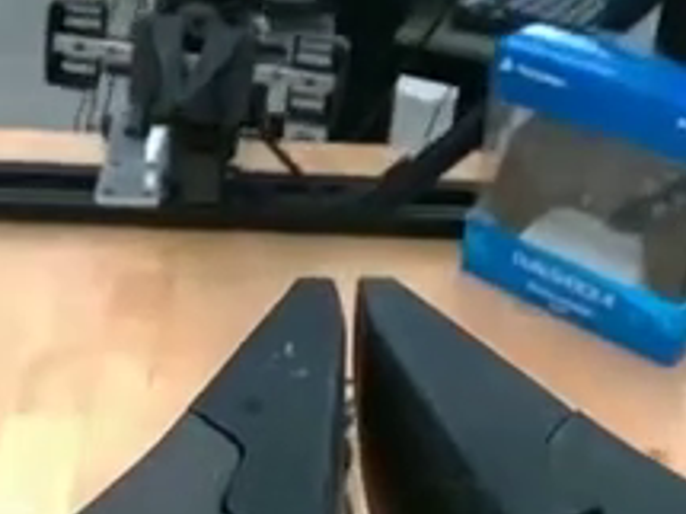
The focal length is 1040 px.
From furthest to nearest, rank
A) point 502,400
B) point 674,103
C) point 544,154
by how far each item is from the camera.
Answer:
point 544,154 > point 674,103 > point 502,400

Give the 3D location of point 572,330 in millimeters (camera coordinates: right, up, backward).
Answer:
(158, -50, -749)

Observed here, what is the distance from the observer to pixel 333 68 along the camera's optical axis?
635mm

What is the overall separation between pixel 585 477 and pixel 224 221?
76.5 centimetres

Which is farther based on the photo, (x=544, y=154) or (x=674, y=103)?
(x=544, y=154)

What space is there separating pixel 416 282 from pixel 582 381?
14.6cm

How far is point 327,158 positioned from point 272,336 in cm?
87.4

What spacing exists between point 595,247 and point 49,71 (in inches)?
15.25

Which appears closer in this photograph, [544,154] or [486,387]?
[486,387]

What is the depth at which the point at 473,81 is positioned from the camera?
42.76 inches

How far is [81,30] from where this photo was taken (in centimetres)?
61.5

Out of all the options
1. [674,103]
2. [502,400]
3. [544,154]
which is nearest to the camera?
[502,400]

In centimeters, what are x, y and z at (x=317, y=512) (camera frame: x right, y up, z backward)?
(-0.2, -1.5, -6.4)

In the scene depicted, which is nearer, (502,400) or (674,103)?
(502,400)

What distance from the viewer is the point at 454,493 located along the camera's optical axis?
0.075m

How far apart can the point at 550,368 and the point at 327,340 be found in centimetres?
63.2

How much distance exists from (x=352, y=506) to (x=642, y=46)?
0.376 metres

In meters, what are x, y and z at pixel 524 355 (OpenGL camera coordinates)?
(0.120, -0.065, -0.715)

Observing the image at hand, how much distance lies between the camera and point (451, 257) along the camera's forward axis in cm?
81.7

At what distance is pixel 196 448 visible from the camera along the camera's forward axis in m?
0.069

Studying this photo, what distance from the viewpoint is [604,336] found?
741 millimetres

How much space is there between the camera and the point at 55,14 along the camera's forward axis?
615 mm

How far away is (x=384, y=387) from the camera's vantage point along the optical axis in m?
0.093
